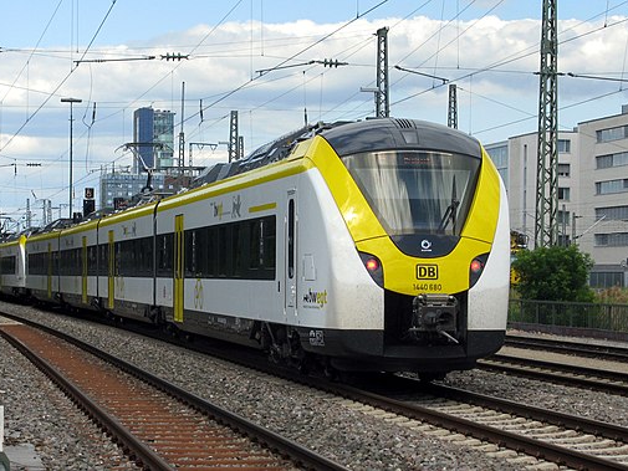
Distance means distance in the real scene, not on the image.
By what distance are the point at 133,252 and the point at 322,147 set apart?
15.2m

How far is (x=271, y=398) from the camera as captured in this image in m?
16.2

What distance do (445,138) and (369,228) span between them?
6.16 ft

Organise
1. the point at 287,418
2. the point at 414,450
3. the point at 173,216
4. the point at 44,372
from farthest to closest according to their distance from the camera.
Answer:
the point at 173,216 → the point at 44,372 → the point at 287,418 → the point at 414,450

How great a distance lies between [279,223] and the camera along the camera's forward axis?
1781 cm

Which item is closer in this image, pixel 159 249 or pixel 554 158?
pixel 159 249

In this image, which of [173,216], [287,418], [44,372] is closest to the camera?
[287,418]

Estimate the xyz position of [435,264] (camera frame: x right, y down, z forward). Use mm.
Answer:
(1536, 361, 15730)

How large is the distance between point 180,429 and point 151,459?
8.46 feet

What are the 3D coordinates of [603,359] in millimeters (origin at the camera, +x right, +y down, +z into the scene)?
(5651, 2429, 24511)

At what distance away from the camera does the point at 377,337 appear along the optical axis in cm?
1560

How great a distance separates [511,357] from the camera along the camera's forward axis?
76.9 ft

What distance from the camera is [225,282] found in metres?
21.0

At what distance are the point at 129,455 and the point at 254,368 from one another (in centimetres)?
903

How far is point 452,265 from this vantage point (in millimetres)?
15828

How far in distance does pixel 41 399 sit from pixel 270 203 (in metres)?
4.39

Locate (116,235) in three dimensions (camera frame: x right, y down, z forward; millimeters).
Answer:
(-5512, 0, 34285)

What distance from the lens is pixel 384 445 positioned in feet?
39.0

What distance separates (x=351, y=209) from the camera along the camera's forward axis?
15.8 meters

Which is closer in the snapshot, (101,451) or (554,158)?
(101,451)

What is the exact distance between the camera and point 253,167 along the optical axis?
68.3ft

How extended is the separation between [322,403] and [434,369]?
5.19ft

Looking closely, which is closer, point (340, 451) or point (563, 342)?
point (340, 451)
